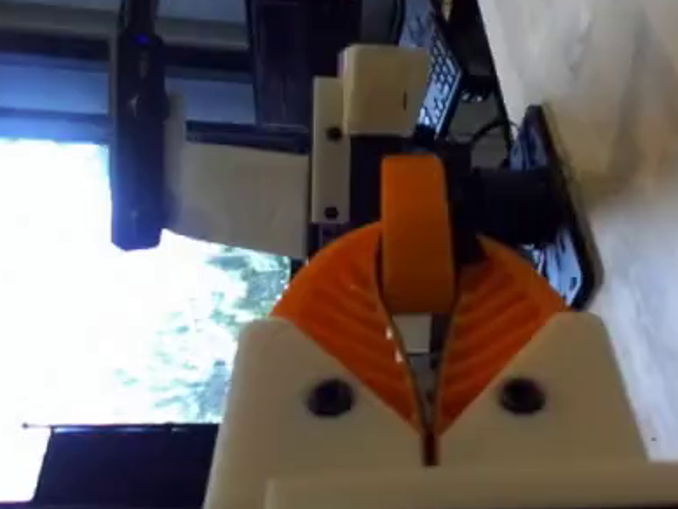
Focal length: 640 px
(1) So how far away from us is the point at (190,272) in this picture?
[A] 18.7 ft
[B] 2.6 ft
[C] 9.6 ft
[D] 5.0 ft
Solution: [C] 9.6 ft
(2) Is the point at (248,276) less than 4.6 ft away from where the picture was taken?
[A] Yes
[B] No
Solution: [B] No
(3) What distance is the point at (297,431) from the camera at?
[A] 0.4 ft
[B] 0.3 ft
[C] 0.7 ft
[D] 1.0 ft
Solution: [A] 0.4 ft
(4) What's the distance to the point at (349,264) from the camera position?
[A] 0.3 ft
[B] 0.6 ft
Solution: [B] 0.6 ft
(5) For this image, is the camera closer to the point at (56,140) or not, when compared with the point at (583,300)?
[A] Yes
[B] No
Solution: [B] No
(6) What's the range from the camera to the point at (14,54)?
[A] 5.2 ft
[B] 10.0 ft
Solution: [B] 10.0 ft
